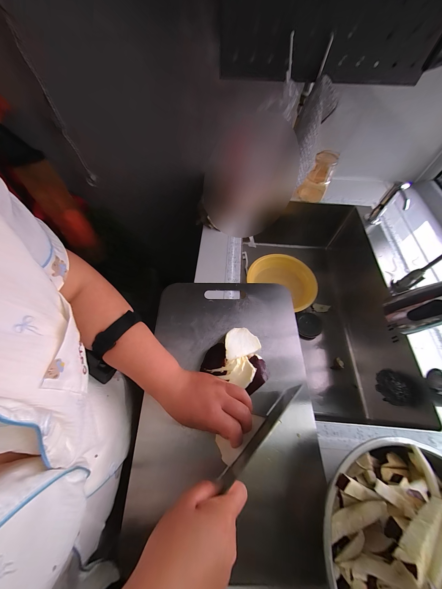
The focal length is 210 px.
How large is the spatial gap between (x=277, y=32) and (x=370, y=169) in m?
0.877

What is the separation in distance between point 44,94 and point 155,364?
74.5 centimetres

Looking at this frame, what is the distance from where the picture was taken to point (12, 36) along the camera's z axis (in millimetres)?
453

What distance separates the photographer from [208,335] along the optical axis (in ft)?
1.390

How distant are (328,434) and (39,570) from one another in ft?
1.220

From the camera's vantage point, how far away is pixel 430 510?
222 millimetres

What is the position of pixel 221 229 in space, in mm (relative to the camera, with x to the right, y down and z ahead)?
(1, -167, 527)

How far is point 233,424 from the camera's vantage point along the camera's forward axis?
287 millimetres

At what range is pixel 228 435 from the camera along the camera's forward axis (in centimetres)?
28.5

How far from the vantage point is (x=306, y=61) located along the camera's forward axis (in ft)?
1.334

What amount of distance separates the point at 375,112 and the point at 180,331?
3.207 ft

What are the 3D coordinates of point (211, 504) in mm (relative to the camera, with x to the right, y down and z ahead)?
(-10, 223, 218)

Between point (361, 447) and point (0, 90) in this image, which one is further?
point (0, 90)

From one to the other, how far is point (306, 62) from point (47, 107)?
65.8cm

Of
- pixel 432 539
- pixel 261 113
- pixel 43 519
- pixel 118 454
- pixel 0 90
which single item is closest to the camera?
pixel 43 519

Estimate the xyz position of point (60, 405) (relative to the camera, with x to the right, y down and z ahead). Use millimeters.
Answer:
(-144, 100, 184)

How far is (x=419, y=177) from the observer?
659mm

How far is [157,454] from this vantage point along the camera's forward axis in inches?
16.43

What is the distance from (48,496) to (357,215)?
2.859 feet

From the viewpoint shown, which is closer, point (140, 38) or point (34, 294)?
point (34, 294)

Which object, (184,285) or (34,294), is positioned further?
(184,285)

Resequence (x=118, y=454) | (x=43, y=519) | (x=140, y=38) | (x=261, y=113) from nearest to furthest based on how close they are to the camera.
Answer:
(x=43, y=519)
(x=118, y=454)
(x=261, y=113)
(x=140, y=38)

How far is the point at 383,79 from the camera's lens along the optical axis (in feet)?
1.150
